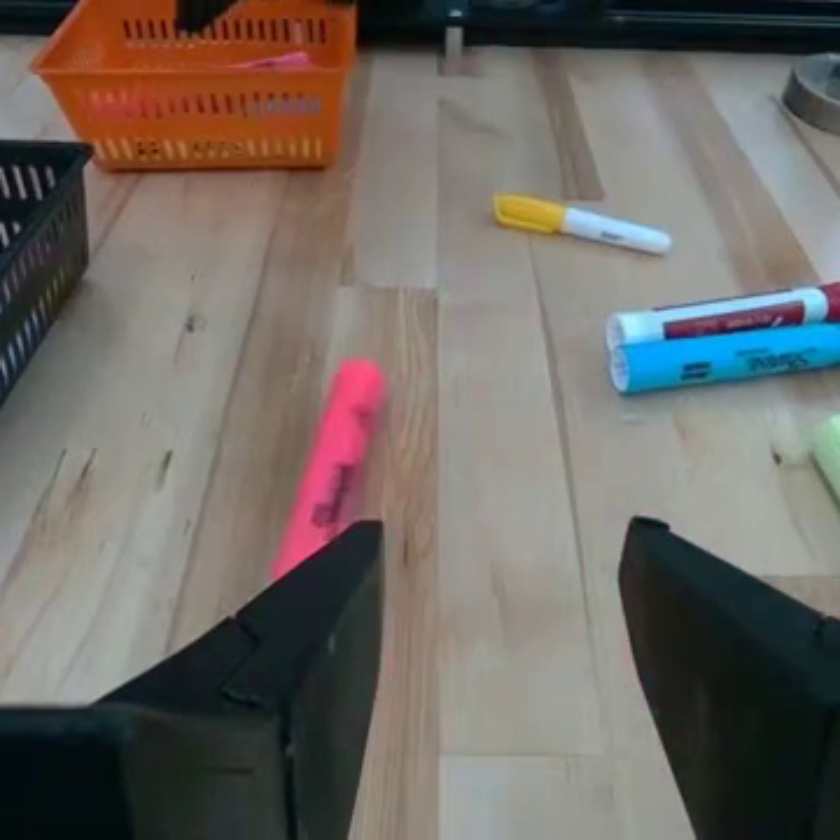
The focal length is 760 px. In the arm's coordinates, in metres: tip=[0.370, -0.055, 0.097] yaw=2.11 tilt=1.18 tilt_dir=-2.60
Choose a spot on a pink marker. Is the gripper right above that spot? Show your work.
Pink marker: pixel (327, 465)
Spot straight below the gripper: (489, 832)
Gap right in the image: about -0.049 m
Gap up in the image: about 0.107 m
Image right, in the arm's axes = (cos(yaw), sin(yaw)) = (cos(2.11), sin(2.11)) = (-0.513, 0.858)
Image up, in the arm's axes = (-sin(yaw), cos(yaw)) = (-0.858, -0.513)
Move = gap right * image right + gap up * image up = -0.049 * (-0.513, 0.858) + 0.107 * (-0.858, -0.513) = (-0.067, -0.097) m
Target = tip + move = (0.370, -0.055) + (-0.067, -0.097) = (0.303, -0.152) m
Distance to move = sqrt((-0.067)^2 + (-0.097)^2) = 0.118 m
Lined up (within 0.02 m)? 0.118 >= 0.02, so no
